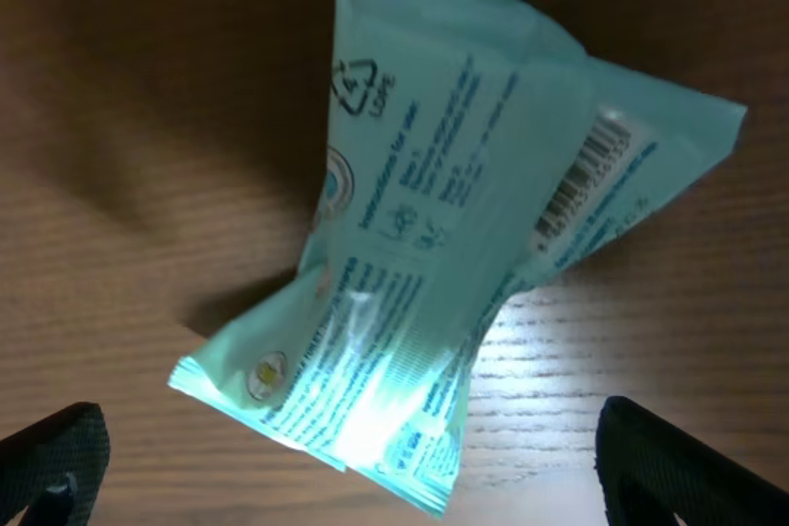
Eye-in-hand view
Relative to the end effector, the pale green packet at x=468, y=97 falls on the right.
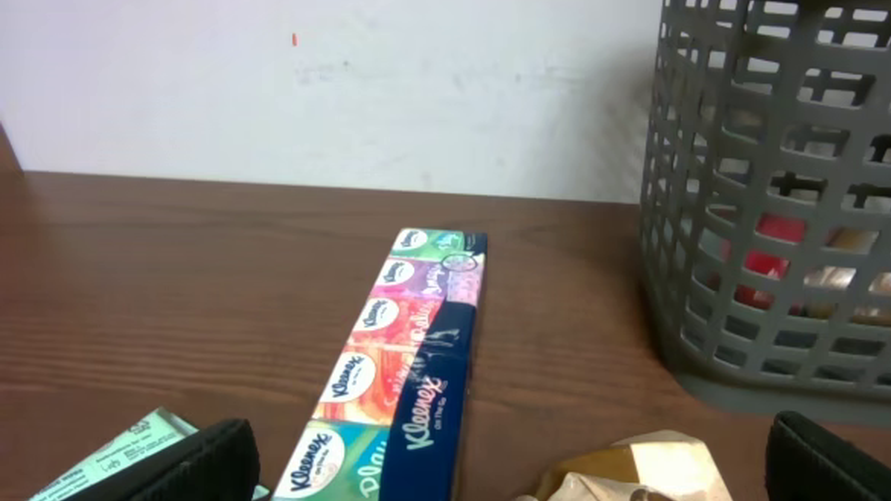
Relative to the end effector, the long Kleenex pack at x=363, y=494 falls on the left.
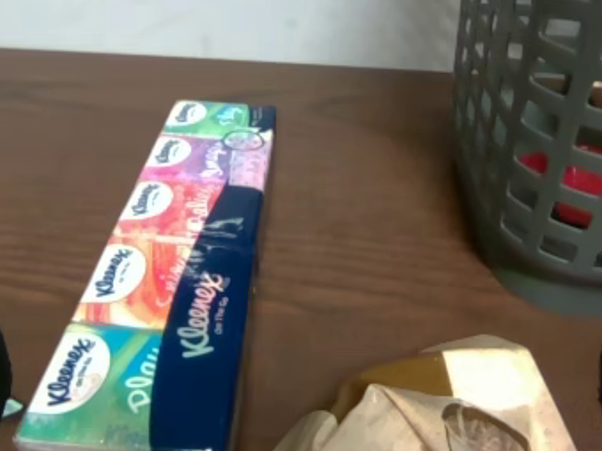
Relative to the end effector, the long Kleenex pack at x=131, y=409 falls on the left.
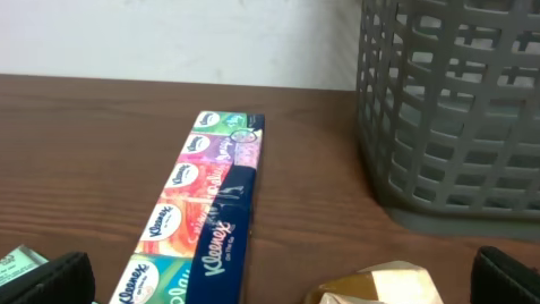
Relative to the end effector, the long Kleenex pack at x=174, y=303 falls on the left.
